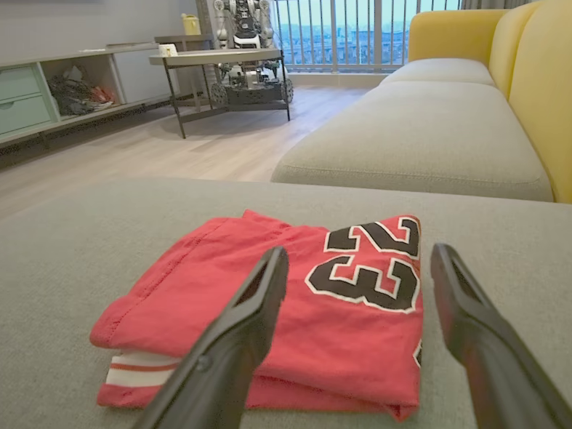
Input: Point 385,321 vs point 117,256: is the first one farther from the camera?
A. Yes
B. No
Output: B
Input: depth from camera for point 330,5
A. 7809 millimetres
B. 3700 millimetres
Output: B
Input: Give an estimate of the distance between point 312,291 and point 292,1.
A. 8571 millimetres
B. 4281 millimetres
Output: B
Input: What's the range from the camera to point 292,1?
A. 3860 millimetres
B. 6665 millimetres
Output: A
